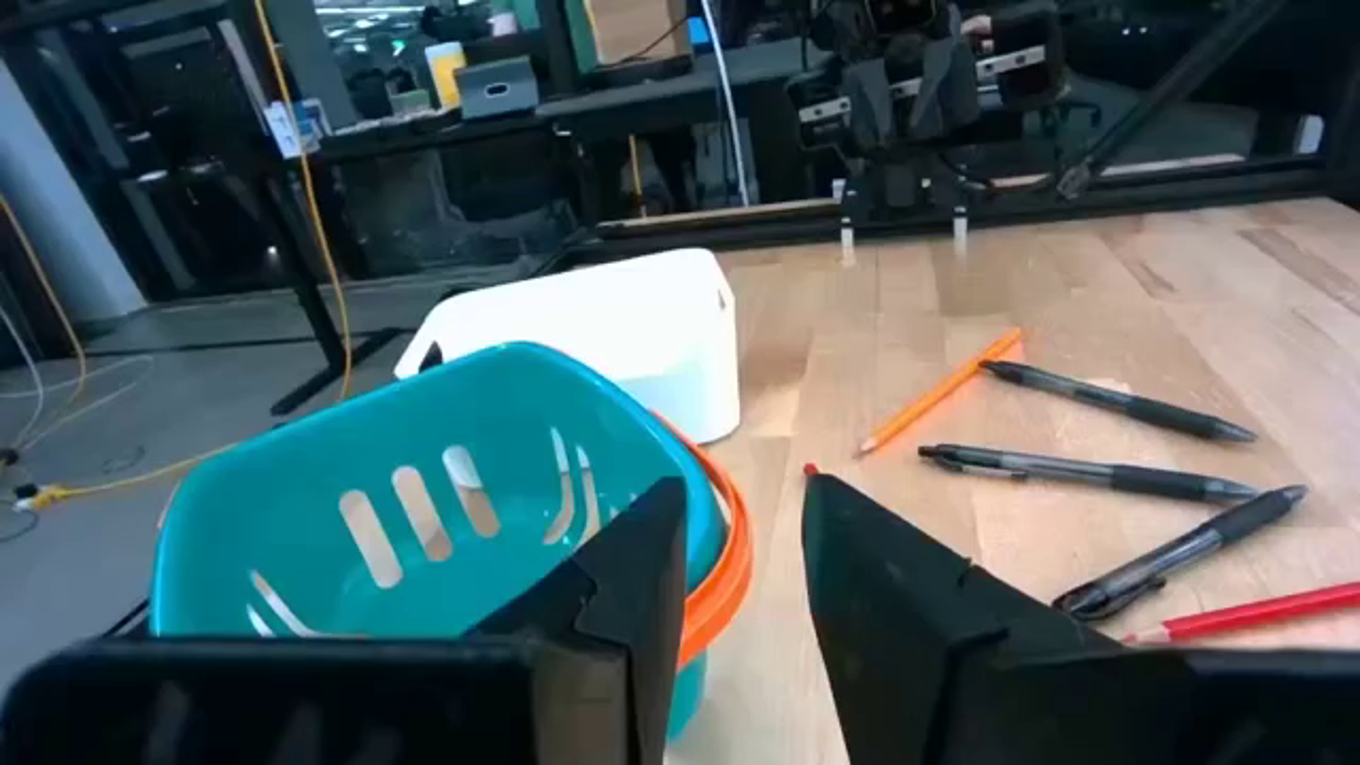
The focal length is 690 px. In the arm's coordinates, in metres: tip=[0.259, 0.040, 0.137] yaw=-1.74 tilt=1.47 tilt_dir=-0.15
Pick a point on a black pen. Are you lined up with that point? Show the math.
Black pen: at (1163, 415)
Spot straight below the gripper: below the image
Gap right in the image ≈ 0.214 m
Gap up in the image ≈ 0.220 m
Image right, in the arm's axes = (cos(yaw), sin(yaw)) = (cos(-1.74), sin(-1.74)) = (-0.168, -0.986)
Image up, in the arm's axes = (-sin(yaw), cos(yaw)) = (0.986, -0.168)
Move = gap right × image right + gap up × image up = 0.214 × (-0.168, -0.986) + 0.220 × (0.986, -0.168) = (0.181, -0.248) m
New position = tip + move = (0.259, 0.040) + (0.181, -0.248) = (0.440, -0.208) m
Length of the move = √(0.181² + (-0.248)²) = 0.307 m
Lined up (within 0.02 m)? 0.307 ≥ 0.02, so no
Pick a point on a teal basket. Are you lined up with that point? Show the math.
Teal basket: at (385, 517)
Spot straight below the gripper: below the image
Gap right in the image ≈ -0.188 m
Gap up in the image ≈ 0.196 m
Image right, in the arm's axes = (cos(yaw), sin(yaw)) = (cos(-1.74), sin(-1.74)) = (-0.168, -0.986)
Image up, in the arm's axes = (-sin(yaw), cos(yaw)) = (0.986, -0.168)
Move = gap right × image right + gap up × image up = -0.188 × (-0.168, -0.986) + 0.196 × (0.986, -0.168) = (0.225, 0.152) m
New position = tip + move = (0.259, 0.040) + (0.225, 0.152) = (0.484, 0.192) m
Length of the move = √(0.225² + 0.152²) = 0.272 m
Lined up (within 0.02 m)? 0.272 ≥ 0.02, so no
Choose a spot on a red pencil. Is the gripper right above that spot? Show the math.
Red pencil: at (1329, 598)
Spot straight below the gripper: below the image
Gap right in the image ≈ 0.200 m
Gap up in the image ≈ 0.099 m
Image right, in the arm's axes = (cos(yaw), sin(yaw)) = (cos(-1.74), sin(-1.74)) = (-0.168, -0.986)
Image up, in the arm's axes = (-sin(yaw), cos(yaw)) = (0.986, -0.168)
Move = gap right × image right + gap up × image up = 0.200 × (-0.168, -0.986) + 0.099 × (0.986, -0.168) = (0.064, -0.214) m
New position = tip + move = (0.259, 0.040) + (0.064, -0.214) = (0.323, -0.174) m
Length of the move = √(0.064² + (-0.214)²) = 0.223 m
Lined up (within 0.02 m)? 0.223 ≥ 0.02, so no
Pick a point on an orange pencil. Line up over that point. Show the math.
Orange pencil: at (919, 406)
Spot straight below the gripper: below the image
Gap right in the image ≈ 0.103 m
Gap up in the image ≈ 0.269 m
Image right, in the arm's axes = (cos(yaw), sin(yaw)) = (cos(-1.74), sin(-1.74)) = (-0.168, -0.986)
Image up, in the arm's axes = (-sin(yaw), cos(yaw)) = (0.986, -0.168)
Move = gap right × image right + gap up × image up = 0.103 × (-0.168, -0.986) + 0.269 × (0.986, -0.168) = (0.248, -0.147) m
New position = tip + move = (0.259, 0.040) + (0.248, -0.147) = (0.507, -0.107) m
Length of the move = √(0.248² + (-0.147)²) = 0.288 m
Lined up already (within 0.02 m)? 0.288 ≥ 0.02, so no
